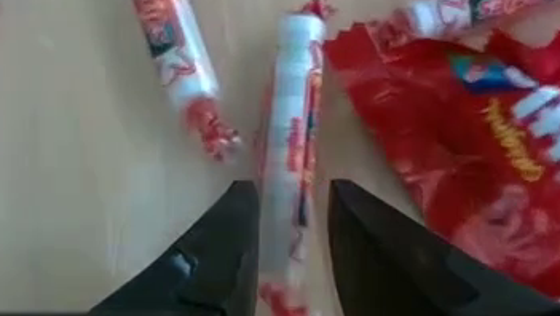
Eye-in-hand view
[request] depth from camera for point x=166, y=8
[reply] That's 12.2 centimeters.
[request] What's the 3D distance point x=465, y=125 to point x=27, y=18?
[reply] ~11.1 centimeters
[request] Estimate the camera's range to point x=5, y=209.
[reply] Its depth is about 12.2 centimeters.
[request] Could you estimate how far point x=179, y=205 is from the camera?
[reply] It's roughly 12.5 centimeters from the lens.
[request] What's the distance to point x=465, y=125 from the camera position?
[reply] Somewhere near 11.5 centimeters.
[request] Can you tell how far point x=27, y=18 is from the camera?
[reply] Approximately 13.0 centimeters.
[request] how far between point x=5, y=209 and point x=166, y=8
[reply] approx 6.2 centimeters
